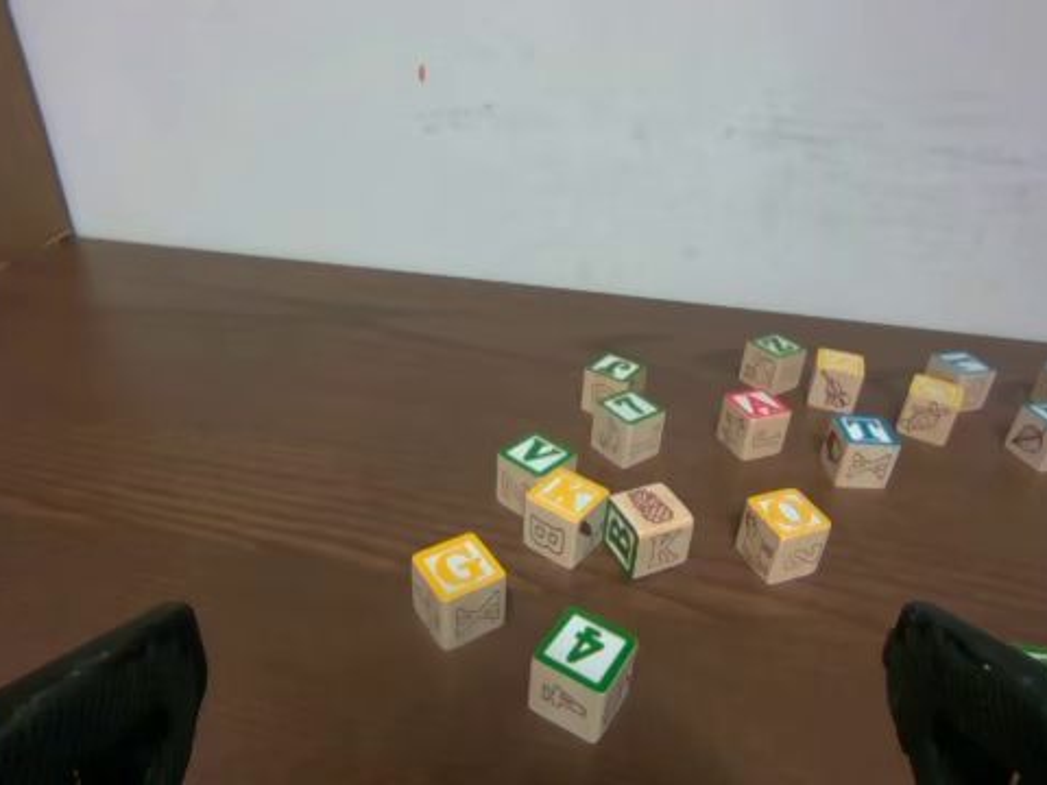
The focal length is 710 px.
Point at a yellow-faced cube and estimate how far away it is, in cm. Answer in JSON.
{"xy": [459, 576], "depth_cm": 28.8}
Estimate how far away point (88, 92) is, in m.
0.604
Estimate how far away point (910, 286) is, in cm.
58.0
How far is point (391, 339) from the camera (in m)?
0.529
